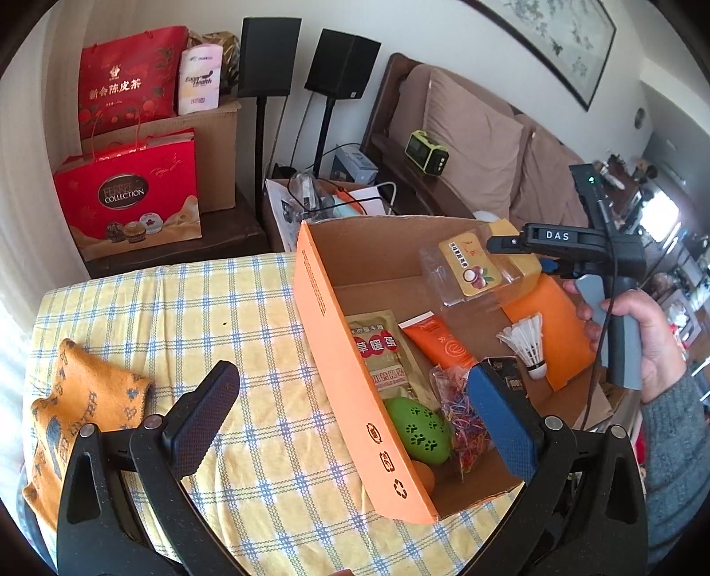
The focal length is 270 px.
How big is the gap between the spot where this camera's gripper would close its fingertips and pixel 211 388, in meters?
0.070

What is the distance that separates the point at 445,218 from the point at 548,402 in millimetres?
267

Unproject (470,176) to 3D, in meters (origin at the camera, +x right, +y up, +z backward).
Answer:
(0.404, 0.378, -0.828)

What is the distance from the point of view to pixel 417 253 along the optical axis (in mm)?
321

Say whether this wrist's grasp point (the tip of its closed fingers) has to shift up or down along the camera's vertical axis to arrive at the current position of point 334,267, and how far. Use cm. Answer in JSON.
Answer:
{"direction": "up", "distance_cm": 5.4}

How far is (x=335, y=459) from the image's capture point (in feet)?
0.615

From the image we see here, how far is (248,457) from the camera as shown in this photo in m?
0.171

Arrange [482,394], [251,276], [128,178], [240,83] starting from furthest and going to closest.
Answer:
1. [240,83]
2. [128,178]
3. [251,276]
4. [482,394]

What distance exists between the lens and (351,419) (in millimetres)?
174

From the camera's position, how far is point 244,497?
0.482ft

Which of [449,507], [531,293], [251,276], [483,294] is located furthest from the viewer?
[531,293]

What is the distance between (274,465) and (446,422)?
0.457 feet

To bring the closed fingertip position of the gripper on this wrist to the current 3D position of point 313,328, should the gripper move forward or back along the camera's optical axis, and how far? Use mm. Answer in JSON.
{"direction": "forward", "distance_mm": 97}

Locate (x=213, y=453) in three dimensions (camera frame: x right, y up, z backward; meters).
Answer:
(-0.108, -0.130, -0.163)

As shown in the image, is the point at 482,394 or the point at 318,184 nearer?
the point at 482,394

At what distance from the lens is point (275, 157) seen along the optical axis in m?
0.893

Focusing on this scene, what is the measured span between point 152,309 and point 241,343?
10.6 cm

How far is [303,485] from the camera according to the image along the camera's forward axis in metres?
0.167

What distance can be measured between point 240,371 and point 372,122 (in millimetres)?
979

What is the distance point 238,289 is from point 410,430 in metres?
0.215

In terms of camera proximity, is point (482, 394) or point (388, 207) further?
point (388, 207)

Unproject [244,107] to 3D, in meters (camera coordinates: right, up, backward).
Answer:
(-0.331, 0.551, -0.665)

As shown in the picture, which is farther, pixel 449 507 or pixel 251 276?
pixel 251 276

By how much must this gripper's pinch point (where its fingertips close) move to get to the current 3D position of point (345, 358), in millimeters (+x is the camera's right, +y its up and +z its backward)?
(-4, -10, -36)

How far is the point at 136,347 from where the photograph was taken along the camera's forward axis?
19.4cm

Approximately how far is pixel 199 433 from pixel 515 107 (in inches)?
63.66

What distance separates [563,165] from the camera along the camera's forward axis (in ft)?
3.591
